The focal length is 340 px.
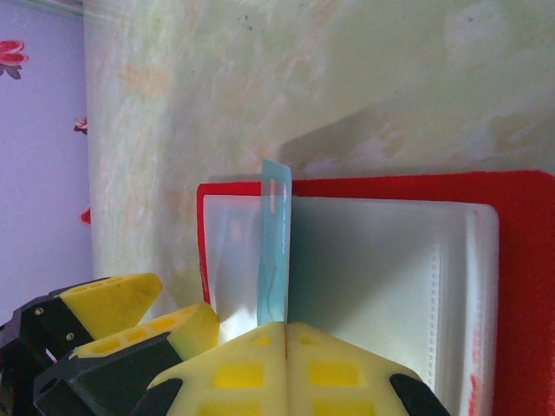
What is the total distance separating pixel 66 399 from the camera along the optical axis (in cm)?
11.9

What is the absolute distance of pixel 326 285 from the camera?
0.114 meters

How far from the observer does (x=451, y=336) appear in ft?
0.262

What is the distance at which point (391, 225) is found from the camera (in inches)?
3.70

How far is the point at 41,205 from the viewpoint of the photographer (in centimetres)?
58.6

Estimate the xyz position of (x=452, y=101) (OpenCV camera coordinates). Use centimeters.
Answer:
(4.2, -2.6, 8.2)

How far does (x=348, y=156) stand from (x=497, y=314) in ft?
0.196

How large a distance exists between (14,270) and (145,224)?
42.2 cm

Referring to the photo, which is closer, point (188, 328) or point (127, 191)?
point (188, 328)

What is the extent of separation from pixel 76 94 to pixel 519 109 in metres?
0.743

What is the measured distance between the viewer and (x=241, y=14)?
0.161m

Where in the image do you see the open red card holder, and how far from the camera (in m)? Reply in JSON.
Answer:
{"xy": [520, 225], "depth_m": 0.070}

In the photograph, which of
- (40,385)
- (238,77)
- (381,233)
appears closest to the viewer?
(381,233)

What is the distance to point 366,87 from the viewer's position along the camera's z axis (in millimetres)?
103

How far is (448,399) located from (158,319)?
125mm

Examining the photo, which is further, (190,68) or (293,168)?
(190,68)

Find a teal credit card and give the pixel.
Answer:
(276, 251)

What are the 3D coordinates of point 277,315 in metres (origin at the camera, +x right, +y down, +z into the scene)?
(-0.001, 0.031, 0.099)

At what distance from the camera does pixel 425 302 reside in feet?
0.276
